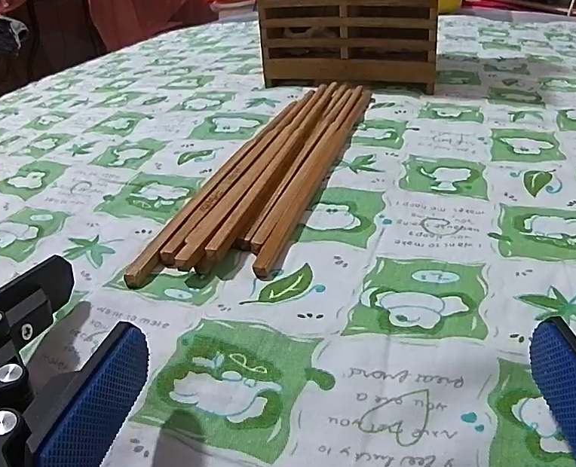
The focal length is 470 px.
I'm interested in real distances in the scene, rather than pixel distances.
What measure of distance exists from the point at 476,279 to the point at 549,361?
0.195 feet

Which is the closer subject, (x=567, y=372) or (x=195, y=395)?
(x=567, y=372)

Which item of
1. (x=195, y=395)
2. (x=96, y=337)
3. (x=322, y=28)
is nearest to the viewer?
(x=195, y=395)

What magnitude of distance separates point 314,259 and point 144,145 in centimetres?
16.2

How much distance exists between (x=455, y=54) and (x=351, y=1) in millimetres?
170

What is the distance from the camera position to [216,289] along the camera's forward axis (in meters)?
0.164

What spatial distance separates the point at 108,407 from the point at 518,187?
7.69 inches

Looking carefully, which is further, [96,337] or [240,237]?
[240,237]

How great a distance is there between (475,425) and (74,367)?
119 millimetres

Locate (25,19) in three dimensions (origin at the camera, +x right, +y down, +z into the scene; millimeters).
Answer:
(-1220, -921, 1689)

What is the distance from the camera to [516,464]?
0.303ft

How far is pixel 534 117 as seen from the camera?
0.264 metres

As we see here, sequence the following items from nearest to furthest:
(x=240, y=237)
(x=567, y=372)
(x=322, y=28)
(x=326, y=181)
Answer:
(x=567, y=372) → (x=240, y=237) → (x=326, y=181) → (x=322, y=28)

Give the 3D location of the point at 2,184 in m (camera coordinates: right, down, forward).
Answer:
(-0.181, -0.027, 0.252)

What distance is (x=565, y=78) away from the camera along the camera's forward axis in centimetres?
34.2

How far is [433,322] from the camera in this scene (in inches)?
5.39

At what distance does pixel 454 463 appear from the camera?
0.317 ft

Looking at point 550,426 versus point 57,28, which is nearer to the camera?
point 550,426

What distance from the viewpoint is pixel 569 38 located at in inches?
19.14

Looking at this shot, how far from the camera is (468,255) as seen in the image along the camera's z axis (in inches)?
6.43

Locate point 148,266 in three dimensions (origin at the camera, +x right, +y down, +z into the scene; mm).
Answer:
(-54, 13, 174)

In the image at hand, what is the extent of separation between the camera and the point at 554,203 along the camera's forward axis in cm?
18.7

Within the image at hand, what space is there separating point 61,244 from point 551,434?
199 mm
